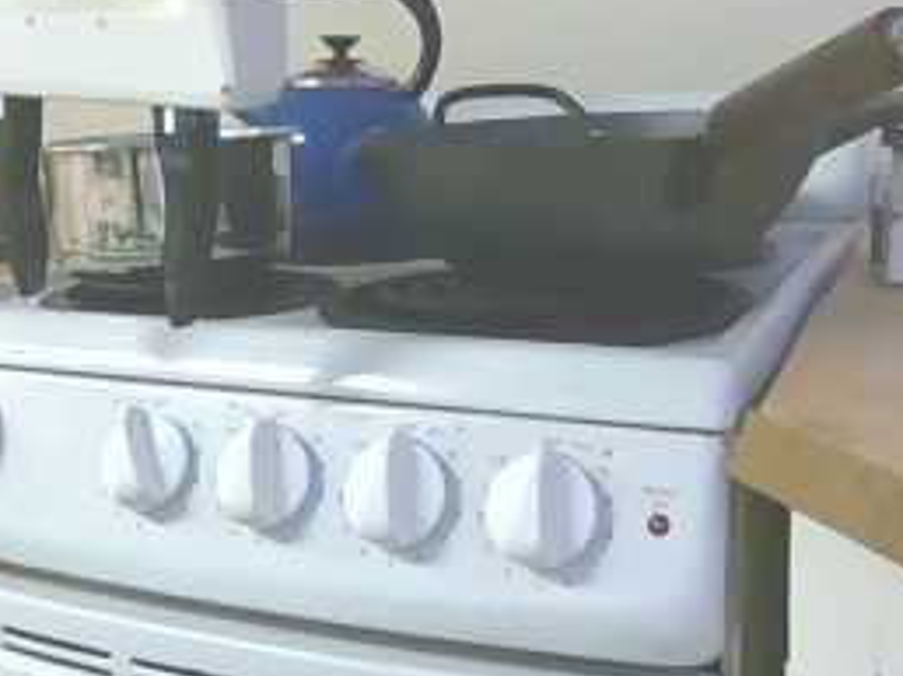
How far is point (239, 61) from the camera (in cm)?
57.0
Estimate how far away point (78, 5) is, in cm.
62.5
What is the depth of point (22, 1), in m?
0.646
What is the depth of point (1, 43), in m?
0.655
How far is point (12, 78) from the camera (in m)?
0.654
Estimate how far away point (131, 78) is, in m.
0.608
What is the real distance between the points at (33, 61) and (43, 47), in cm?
1.0
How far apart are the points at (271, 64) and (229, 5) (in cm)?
3.4
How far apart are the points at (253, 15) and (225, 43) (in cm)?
1.7
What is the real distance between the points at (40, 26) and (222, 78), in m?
0.111
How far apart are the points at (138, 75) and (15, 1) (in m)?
0.086
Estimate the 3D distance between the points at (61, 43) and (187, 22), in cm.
7.7
